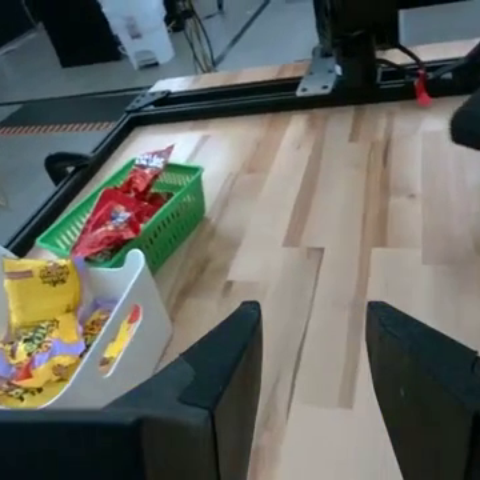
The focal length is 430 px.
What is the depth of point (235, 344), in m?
0.080
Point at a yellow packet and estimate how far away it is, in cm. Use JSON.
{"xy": [42, 282], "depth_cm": 35.8}
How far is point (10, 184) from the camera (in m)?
2.723
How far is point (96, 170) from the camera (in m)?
0.617
